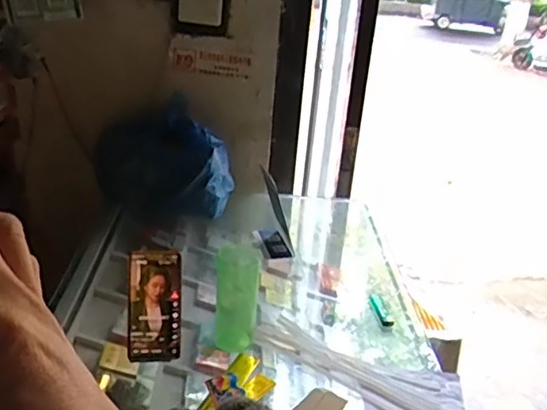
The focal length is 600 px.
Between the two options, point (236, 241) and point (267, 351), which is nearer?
point (267, 351)

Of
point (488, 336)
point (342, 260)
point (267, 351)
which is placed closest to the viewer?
point (267, 351)

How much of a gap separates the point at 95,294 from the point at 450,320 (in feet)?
6.917

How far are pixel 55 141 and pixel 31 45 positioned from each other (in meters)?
0.203

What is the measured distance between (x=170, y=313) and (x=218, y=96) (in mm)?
593

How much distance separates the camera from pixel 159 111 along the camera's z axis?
1.270 metres

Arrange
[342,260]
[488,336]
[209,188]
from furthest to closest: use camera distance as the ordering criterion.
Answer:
[488,336], [342,260], [209,188]

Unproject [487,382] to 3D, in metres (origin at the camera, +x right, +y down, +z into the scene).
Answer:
(0.844, 0.702, 2.327)

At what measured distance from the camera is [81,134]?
1225mm

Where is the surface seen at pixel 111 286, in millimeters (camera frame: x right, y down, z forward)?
(-294, 149, 1090)

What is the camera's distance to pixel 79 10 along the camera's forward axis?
1.141 meters

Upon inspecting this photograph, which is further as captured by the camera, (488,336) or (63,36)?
(488,336)

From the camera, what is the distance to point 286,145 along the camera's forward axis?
5.145ft

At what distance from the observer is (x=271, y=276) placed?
1313 mm

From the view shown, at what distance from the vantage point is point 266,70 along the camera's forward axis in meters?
1.290

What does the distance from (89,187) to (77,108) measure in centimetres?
16.3

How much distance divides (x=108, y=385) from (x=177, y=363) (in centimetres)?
13.9

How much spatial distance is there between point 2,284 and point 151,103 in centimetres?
107.9

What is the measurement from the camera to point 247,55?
1.255 m

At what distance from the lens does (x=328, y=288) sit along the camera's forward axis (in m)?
1.445

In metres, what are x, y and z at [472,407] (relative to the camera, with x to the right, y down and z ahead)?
(0.703, 0.715, 2.085)

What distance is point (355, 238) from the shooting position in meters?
1.529

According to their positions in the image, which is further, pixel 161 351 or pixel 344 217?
pixel 344 217
